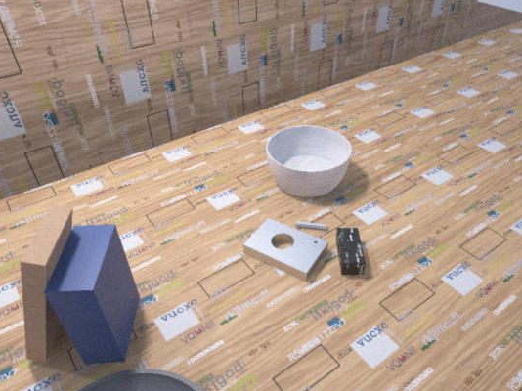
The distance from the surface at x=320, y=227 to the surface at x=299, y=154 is 7 in.
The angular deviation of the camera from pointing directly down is 51 deg.
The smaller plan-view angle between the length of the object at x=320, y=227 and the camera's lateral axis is 11 deg.
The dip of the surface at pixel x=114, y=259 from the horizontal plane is 90 deg.
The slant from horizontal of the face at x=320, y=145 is 75 deg.
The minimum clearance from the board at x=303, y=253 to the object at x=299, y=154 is 3 in.
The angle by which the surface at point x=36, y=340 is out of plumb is 0 deg.
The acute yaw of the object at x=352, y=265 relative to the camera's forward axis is 2 deg.
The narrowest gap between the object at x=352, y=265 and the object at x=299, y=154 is 3 in.
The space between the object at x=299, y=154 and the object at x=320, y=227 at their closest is 2 in.
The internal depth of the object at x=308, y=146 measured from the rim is 2 in.
